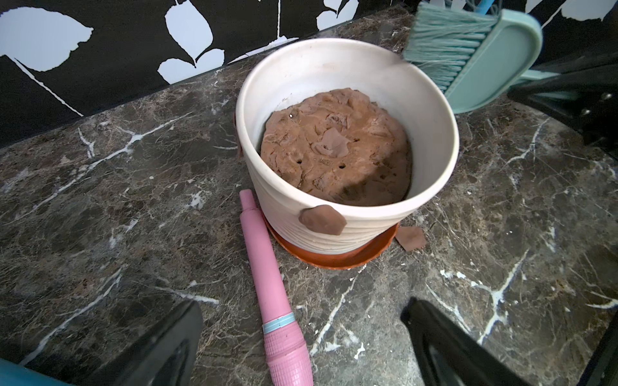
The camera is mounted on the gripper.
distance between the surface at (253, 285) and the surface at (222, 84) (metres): 0.37
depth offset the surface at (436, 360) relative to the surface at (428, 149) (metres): -0.15
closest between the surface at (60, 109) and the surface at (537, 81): surface at (537, 81)
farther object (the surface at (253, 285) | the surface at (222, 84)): surface at (222, 84)
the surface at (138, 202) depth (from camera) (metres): 0.32
